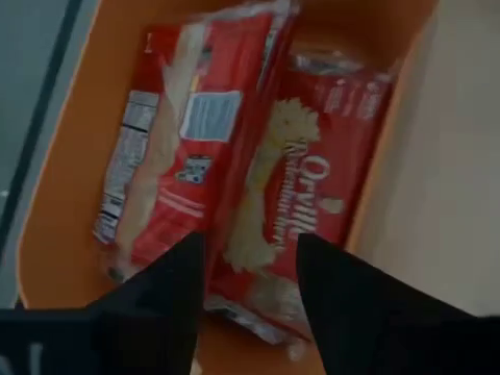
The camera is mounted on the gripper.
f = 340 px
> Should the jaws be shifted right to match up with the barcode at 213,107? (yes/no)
no
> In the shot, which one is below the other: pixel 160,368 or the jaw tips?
Pixel 160,368 appears below the jaw tips in the shot.
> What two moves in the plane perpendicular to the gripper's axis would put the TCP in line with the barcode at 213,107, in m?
You'd move 0.017 meters left and 0.034 meters up.
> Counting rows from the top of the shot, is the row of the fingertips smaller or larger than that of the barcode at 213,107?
The row number is larger for the fingertips.
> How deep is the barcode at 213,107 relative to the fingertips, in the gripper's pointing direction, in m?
Roughly 0.099 meters ahead of the tips.
